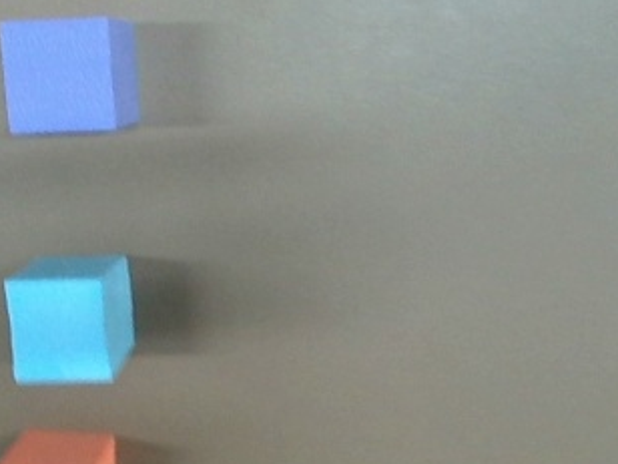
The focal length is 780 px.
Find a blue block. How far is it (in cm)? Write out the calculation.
Position in the image: (67, 302)
Endpoints: (67, 259), (72, 381)
Span in pixels = sqrt((72 - 67)**2 + (381 - 259)**2) = 122 px
Physical span ~ 7.3 cm
Distance = focal length * physical span / span in pixels = 780 * 7.3 / 122 = 46.7 cm
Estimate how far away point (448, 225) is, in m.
0.478
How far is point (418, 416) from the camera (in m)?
0.505
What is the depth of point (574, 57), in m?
0.452
